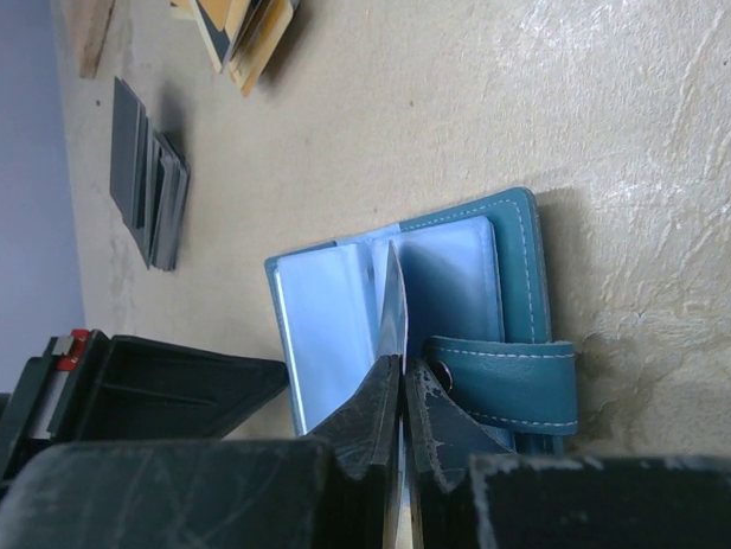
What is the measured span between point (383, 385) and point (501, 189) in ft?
0.24

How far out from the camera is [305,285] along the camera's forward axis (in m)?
0.22

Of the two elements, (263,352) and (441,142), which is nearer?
(441,142)

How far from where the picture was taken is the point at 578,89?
0.13 meters

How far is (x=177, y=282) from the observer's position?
15.29 inches

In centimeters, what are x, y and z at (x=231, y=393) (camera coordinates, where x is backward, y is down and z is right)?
(-24.7, 5.6, -6.2)

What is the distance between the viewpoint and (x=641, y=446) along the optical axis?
0.406 ft

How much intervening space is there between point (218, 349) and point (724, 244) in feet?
0.97

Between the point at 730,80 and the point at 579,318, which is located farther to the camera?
the point at 579,318

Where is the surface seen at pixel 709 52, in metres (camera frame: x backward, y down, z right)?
(-0.105, -0.048, 0.074)

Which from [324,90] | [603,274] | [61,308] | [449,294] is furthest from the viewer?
[61,308]

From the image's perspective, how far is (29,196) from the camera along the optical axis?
0.68 metres

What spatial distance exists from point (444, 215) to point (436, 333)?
0.04 m

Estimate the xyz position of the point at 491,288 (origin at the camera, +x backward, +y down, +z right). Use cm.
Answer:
(-13.8, 0.4, 3.4)

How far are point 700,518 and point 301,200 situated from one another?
0.22 m

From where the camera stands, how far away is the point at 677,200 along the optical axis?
11.2cm

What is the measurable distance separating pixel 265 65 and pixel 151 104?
0.18 m

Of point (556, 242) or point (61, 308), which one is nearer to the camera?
point (556, 242)

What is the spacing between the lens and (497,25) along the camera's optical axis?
147 millimetres

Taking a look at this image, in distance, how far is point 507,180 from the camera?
0.491 feet

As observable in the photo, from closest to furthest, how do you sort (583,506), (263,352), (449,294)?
(583,506)
(449,294)
(263,352)

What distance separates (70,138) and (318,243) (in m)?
0.54

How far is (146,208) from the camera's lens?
35.0 centimetres
